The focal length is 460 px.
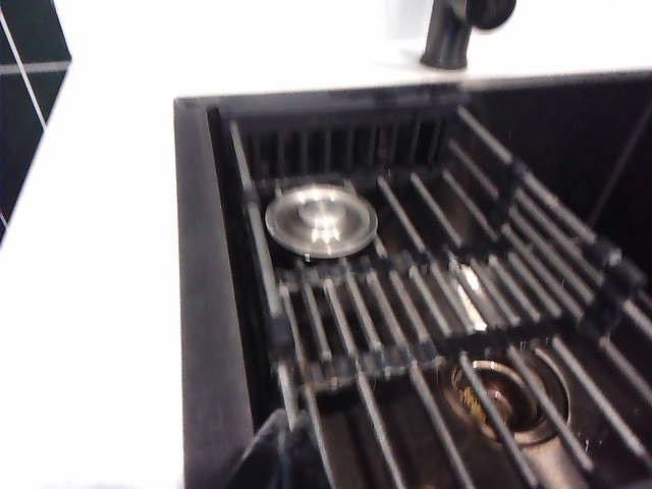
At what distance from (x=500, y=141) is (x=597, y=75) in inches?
4.52

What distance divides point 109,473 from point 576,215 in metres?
0.55

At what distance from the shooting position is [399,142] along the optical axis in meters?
0.40

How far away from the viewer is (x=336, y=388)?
10.48 inches

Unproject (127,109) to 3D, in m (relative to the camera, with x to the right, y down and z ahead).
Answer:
(-0.159, -0.105, 0.358)

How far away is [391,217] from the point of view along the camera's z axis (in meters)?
0.40

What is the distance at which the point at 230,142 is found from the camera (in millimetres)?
352

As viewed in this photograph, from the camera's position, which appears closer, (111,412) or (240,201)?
(111,412)

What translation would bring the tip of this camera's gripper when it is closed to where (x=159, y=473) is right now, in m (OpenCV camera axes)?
(-0.049, 0.038, 0.060)

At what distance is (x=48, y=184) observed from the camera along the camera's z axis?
27.8cm

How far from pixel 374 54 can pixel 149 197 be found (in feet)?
1.00

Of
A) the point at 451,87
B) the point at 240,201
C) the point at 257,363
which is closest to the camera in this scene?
the point at 257,363

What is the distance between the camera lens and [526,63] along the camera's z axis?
1.619ft

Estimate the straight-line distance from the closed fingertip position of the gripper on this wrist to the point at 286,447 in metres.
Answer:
0.007

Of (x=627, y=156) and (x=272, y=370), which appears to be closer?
(x=272, y=370)

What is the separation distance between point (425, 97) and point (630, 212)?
292mm

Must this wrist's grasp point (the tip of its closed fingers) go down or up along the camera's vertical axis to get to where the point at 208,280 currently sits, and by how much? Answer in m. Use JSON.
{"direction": "up", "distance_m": 0.021}

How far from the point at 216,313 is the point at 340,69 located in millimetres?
315

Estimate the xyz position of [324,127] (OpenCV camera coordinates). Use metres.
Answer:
(-0.008, -0.096, 0.375)

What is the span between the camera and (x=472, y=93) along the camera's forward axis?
416 mm

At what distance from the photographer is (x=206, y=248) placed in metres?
0.24

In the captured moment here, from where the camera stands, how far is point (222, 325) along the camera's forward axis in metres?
0.20

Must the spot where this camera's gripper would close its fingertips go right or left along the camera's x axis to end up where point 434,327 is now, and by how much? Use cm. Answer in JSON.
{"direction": "right", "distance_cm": 7.5}

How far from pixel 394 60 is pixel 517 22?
17.7 centimetres

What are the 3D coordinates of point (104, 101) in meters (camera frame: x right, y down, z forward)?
(-0.182, -0.114, 0.367)

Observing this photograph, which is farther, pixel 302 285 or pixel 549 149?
pixel 549 149

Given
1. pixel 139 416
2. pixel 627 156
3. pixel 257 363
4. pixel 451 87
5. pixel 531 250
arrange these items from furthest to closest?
pixel 627 156 > pixel 451 87 > pixel 531 250 > pixel 257 363 > pixel 139 416
